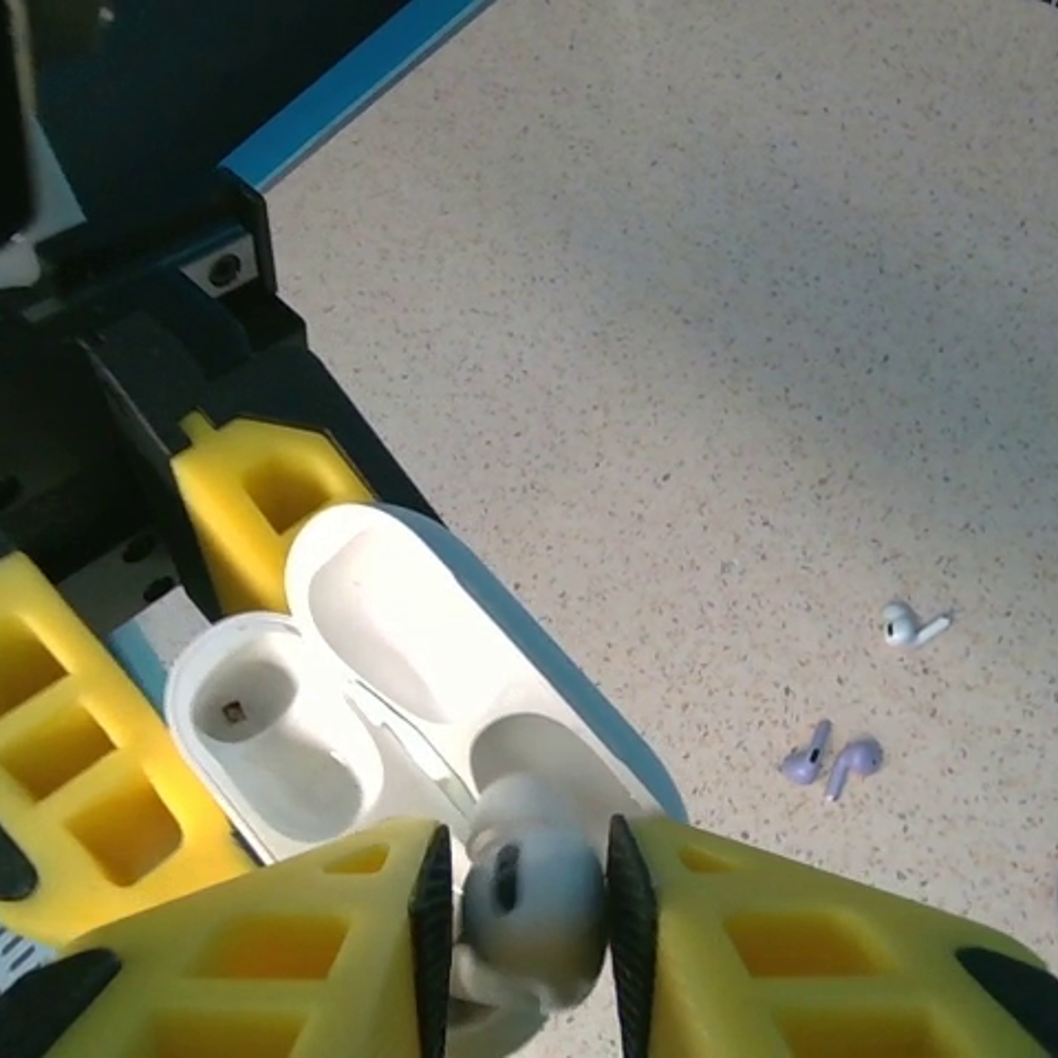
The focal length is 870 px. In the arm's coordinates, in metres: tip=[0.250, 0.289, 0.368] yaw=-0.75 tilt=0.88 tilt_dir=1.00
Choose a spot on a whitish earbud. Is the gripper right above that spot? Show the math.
Whitish earbud: pixel (902, 629)
Spot straight below the gripper: (529, 858)
Gap right in the picture ≈ 0.117 m
Gap up in the picture ≈ 0.123 m
Picture right, in the arm's axes = (cos(yaw), sin(yaw)) = (cos(-0.75), sin(-0.75)) = (0.732, -0.682)
Picture up, in the arm's axes = (-sin(yaw), cos(yaw)) = (0.682, 0.732)
Move = gap right × picture right + gap up × picture up = 0.117 × (0.732, -0.682) + 0.123 × (0.682, 0.732) = (0.170, 0.010) m
Goal = tip + move = (0.250, 0.289) + (0.170, 0.010) = (0.420, 0.299) m
Length of the move = √(0.170² + 0.010²) = 0.170 m
Lined up (within 0.02 m)? 0.170 ≥ 0.02, so no
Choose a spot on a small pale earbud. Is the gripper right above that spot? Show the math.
Small pale earbud: pixel (862, 754)
Spot straight below the gripper: (529, 858)
Gap right in the picture ≈ 0.089 m
Gap up in the picture ≈ 0.062 m
Picture right, in the arm's axes = (cos(yaw), sin(yaw)) = (cos(-0.75), sin(-0.75)) = (0.732, -0.682)
Picture up, in the arm's axes = (-sin(yaw), cos(yaw)) = (0.682, 0.732)
Move = gap right × picture right + gap up × picture up = 0.089 × (0.732, -0.682) + 0.062 × (0.682, 0.732) = (0.107, -0.015) m
Goal = tip + move = (0.250, 0.289) + (0.107, -0.015) = (0.357, 0.274) m
Length of the move = √(0.107² + (-0.015)²) = 0.108 m
Lined up (within 0.02 m)? 0.108 ≥ 0.02, so no
